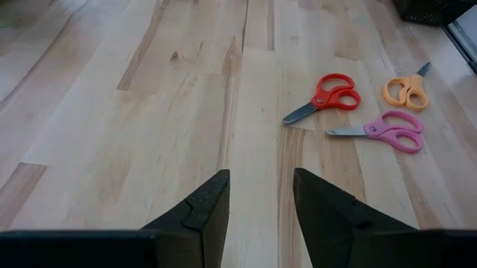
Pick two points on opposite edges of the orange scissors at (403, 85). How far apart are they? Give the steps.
Physical size ≈ 4.8 cm
Edge pixels: (385, 84), (423, 87)
Apparent size = √((423 - 385)² + (87 - 84)²) = 38 px
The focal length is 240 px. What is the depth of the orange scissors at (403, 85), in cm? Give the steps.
Distance from the camera = focal length · physical size / apparent size = 240 · 4.8 / 38 = 30.3 cm
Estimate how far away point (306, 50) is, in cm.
34.1
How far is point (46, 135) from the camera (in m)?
0.214
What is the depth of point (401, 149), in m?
0.259
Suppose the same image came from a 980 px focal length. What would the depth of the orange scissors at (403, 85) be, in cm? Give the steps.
Distance from the camera = focal length · physical size / apparent size = 980 · 4.8 / 38 = 123.8 cm
